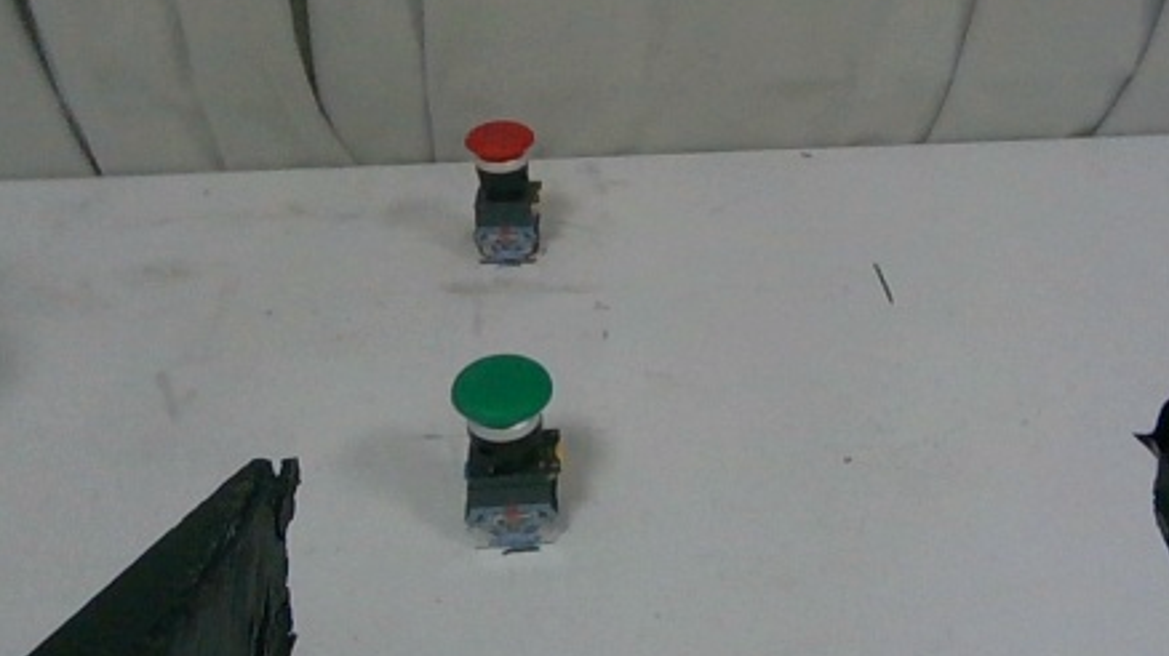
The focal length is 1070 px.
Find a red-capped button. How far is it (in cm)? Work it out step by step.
Pixel: (500, 140)
Endpoints: (465, 141), (532, 141)
Apparent span = 532 − 465 = 67 px
Actual span ≈ 3.7 cm
Depth = focal length × actual span / apparent span = 1070 × 3.7 / 67 = 59.1 cm
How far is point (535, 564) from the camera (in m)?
0.427
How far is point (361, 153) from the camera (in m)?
0.716
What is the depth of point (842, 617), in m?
0.400
